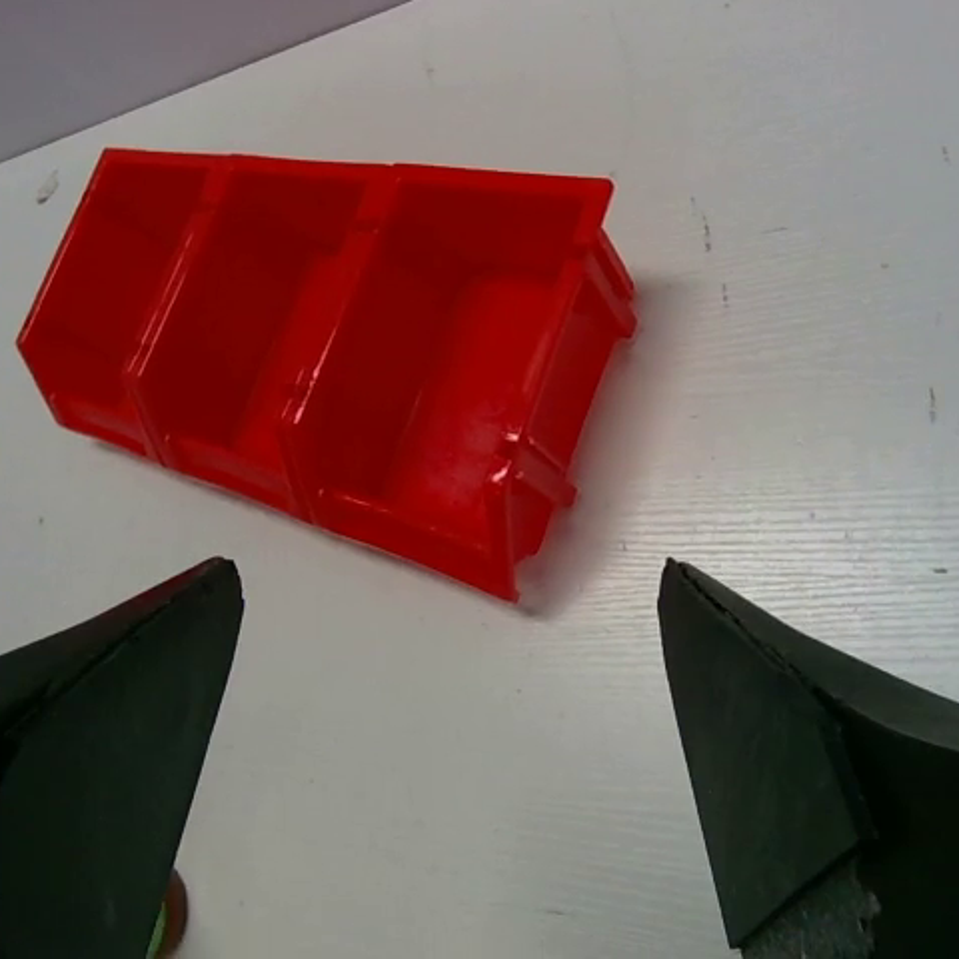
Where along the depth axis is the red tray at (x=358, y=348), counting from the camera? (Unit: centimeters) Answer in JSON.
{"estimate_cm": 38.1}
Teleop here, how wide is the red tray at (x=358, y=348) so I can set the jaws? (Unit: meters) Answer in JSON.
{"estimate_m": 0.185}
